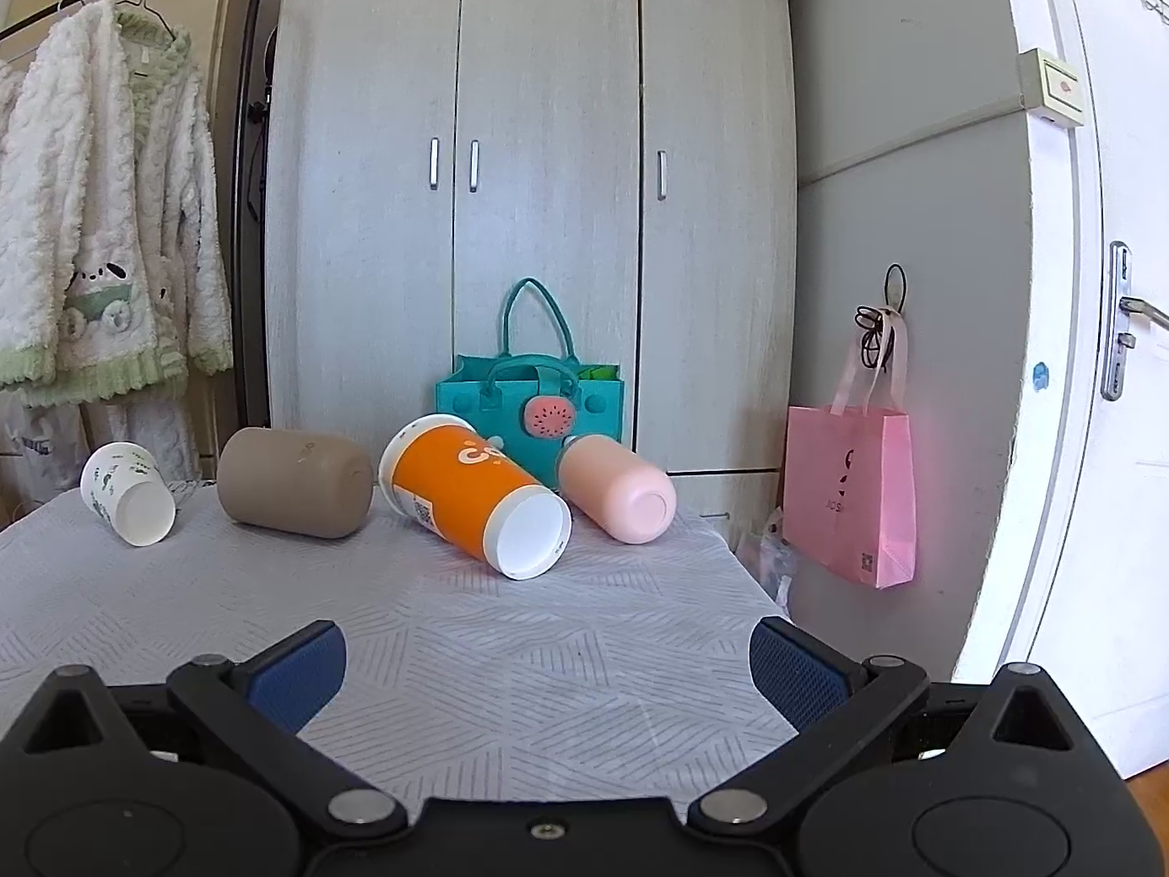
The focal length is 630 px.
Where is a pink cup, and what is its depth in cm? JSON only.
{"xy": [619, 488], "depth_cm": 44.2}
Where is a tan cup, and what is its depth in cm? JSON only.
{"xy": [295, 484], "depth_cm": 41.3}
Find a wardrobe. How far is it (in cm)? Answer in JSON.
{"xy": [530, 216], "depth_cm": 108.0}
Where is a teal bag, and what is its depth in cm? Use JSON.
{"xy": [530, 393], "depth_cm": 96.7}
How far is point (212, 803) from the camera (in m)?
0.05
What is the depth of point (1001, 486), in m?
0.65
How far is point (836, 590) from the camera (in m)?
1.07
